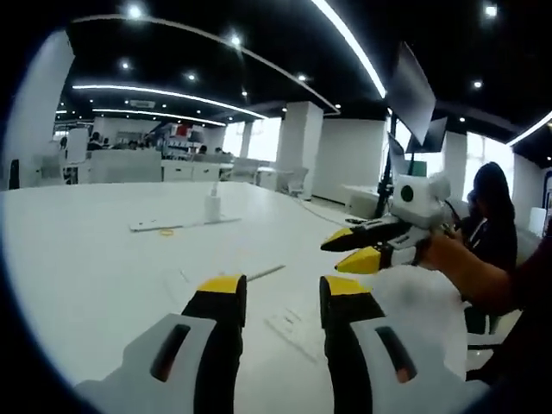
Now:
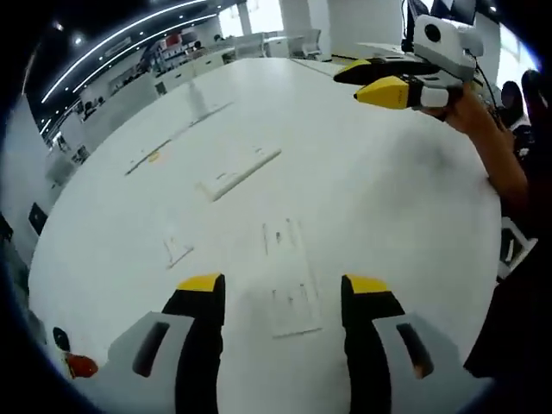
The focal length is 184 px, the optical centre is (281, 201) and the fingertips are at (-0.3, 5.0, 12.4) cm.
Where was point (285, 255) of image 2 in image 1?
[292, 334]
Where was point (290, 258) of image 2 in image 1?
[295, 336]
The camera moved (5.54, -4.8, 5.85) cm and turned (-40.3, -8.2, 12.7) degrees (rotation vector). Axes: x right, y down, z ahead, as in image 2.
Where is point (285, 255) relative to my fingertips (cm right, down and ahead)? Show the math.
Same point in image 1: (292, 334)
Lens distortion: too large to triangulate
Estimated depth ≈ 16.2 cm
Right of the camera ≈ 0.4 cm
Down from the camera ≈ 4.9 cm
From the fingertips = (right, down, depth) − fingertips = (0.4, 4.9, 16.2) − (-0.3, 5.0, 12.4) = (0.7, -0.1, 3.8) cm
If I closed now, would that point be between the fingertips? no
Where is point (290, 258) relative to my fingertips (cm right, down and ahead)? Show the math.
Same point in image 1: (295, 336)
Lens distortion: too large to triangulate
Estimated depth ≈ 16.0 cm
Right of the camera = (x − centre x) × depth / focal length = (290 − 281) × 16.0 / 184 = 0.8 cm
Down from the camera = (y − centre y) × depth / focal length = (258 − 201) × 16.0 / 184 = 5.0 cm
From the fingertips = (right, down, depth) − fingertips = (0.8, 5.0, 16.0) − (-0.3, 5.0, 12.4) = (1.1, 0.0, 3.6) cm
If I closed now, would that point be between the fingertips? no
